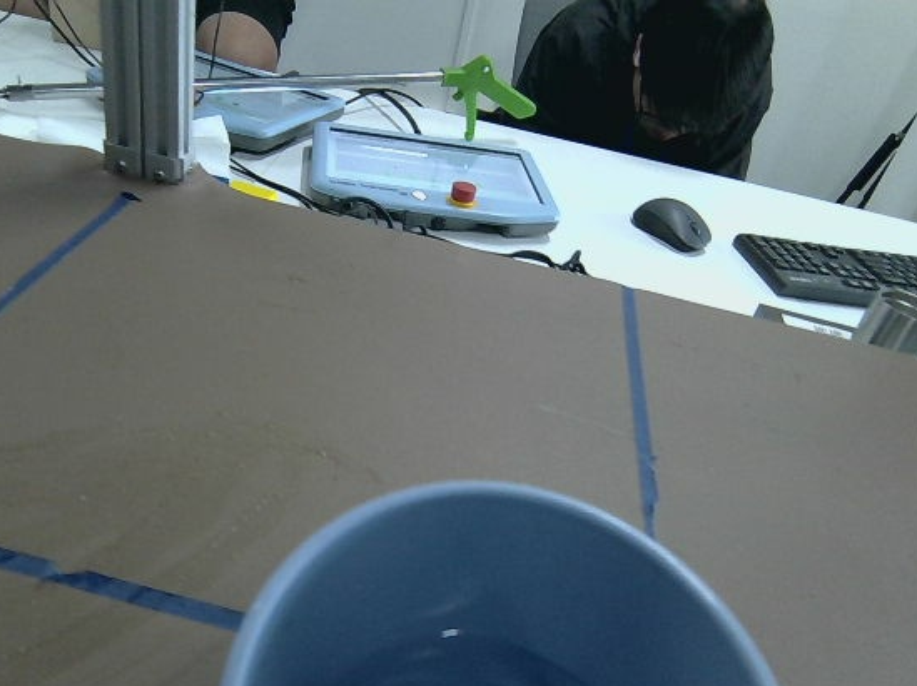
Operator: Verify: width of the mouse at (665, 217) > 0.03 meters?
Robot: Yes.
